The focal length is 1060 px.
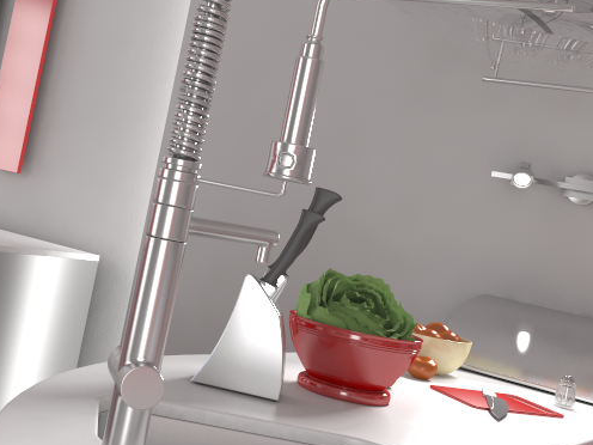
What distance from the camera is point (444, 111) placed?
9.78 ft

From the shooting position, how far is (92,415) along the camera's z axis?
4.12 feet

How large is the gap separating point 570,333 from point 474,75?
2.54 ft

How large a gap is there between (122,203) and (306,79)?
9.41 ft

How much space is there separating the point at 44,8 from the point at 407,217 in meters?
1.76

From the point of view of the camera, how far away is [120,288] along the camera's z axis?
146 inches

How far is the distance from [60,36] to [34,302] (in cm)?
111

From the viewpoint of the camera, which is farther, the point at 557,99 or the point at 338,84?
the point at 338,84

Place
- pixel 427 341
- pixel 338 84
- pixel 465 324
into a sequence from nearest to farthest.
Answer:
pixel 427 341
pixel 465 324
pixel 338 84

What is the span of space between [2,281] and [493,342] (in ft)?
5.12

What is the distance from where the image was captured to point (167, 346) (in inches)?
132

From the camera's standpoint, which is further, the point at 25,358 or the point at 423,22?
the point at 25,358

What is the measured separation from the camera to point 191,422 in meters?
1.44

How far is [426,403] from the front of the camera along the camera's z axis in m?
1.93

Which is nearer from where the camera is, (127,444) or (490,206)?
(127,444)

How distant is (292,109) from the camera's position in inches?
37.4

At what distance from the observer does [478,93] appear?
2.94 meters

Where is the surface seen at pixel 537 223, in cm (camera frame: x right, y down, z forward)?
(62, 0, 283)

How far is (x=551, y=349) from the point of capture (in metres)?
2.52

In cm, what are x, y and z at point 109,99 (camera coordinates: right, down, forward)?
(-68, -45, 382)

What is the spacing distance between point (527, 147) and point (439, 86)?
0.31m

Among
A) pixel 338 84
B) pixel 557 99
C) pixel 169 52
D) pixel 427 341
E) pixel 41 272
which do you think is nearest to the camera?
pixel 427 341

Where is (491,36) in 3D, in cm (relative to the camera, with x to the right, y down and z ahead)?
(42, -41, 234)
